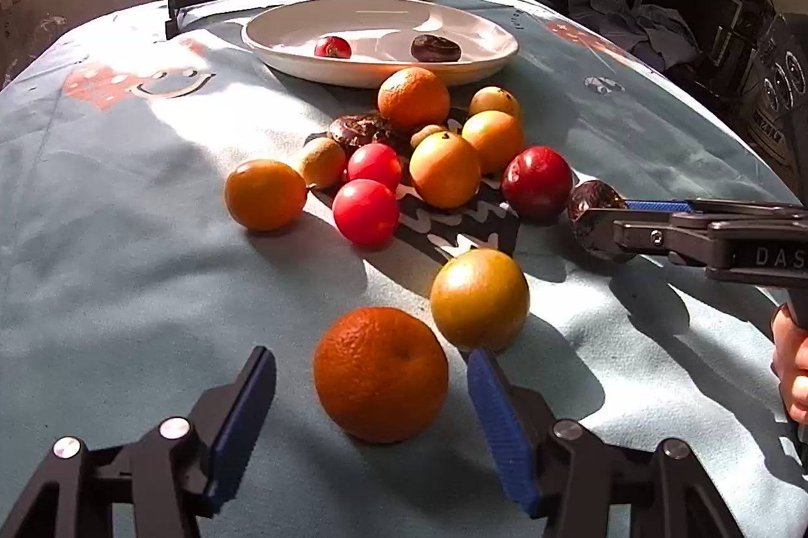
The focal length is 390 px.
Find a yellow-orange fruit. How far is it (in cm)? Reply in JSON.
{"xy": [479, 298], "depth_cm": 12.9}
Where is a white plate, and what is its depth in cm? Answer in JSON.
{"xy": [268, 32], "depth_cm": 33.4}
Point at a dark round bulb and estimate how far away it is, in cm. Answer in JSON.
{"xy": [593, 199], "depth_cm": 15.8}
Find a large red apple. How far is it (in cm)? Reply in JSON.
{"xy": [536, 182], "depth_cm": 18.4}
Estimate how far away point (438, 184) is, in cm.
18.8
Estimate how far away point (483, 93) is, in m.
0.234
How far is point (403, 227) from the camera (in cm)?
19.5
